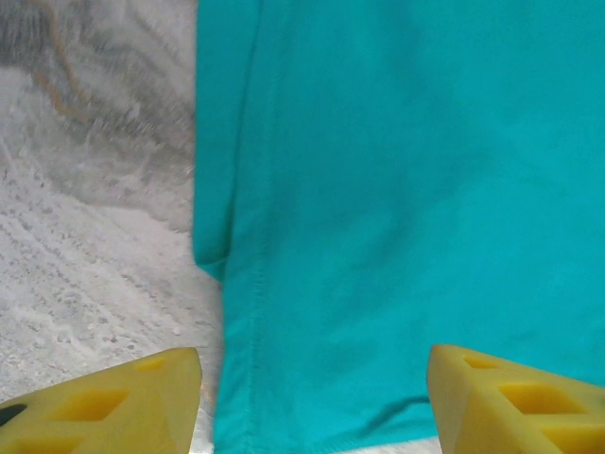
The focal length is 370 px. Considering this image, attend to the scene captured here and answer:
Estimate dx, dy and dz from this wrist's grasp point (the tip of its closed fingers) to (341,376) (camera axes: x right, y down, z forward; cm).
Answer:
(1.7, 4.5, 10.5)

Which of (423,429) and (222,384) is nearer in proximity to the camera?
(222,384)

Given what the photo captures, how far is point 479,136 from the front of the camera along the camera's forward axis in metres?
0.225

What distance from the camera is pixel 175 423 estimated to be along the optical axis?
78 mm

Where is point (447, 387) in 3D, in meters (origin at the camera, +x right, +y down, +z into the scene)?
(0.031, 0.035, 0.081)

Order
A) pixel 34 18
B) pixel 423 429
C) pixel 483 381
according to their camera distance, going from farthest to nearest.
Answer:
pixel 423 429 > pixel 34 18 > pixel 483 381

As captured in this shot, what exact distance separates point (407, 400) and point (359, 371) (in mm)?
35

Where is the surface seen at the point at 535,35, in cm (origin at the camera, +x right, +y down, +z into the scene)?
(15.0, -12.6, 24.0)

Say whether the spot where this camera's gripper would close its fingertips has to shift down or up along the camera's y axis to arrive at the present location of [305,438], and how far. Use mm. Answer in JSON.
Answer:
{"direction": "down", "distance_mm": 74}

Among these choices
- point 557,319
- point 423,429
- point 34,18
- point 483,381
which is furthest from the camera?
point 557,319

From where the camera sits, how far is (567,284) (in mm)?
237

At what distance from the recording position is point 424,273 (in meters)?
0.215

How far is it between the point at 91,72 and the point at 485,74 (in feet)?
0.721

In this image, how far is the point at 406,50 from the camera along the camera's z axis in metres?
0.216

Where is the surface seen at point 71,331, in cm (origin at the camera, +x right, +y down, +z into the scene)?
(-10.6, 4.7, 16.5)

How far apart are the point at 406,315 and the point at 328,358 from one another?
0.051 m

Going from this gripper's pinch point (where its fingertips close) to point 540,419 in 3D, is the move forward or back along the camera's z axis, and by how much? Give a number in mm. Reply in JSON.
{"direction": "back", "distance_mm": 35}

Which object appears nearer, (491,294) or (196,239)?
(196,239)

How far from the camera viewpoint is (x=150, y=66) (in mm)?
179

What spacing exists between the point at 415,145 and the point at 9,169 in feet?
0.664

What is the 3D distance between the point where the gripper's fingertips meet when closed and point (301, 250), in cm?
10.5

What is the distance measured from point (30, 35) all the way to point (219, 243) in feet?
0.412

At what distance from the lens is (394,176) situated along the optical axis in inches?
8.36

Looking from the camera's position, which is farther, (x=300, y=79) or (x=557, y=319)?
(x=557, y=319)

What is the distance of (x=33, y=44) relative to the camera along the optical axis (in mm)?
165

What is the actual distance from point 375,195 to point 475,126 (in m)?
0.079

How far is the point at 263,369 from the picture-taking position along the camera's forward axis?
186 millimetres
